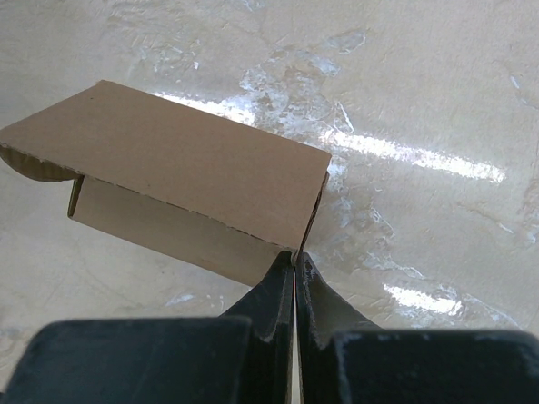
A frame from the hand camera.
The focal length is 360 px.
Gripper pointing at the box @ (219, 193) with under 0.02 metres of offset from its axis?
no

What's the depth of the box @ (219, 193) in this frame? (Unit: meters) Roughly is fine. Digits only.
0.12

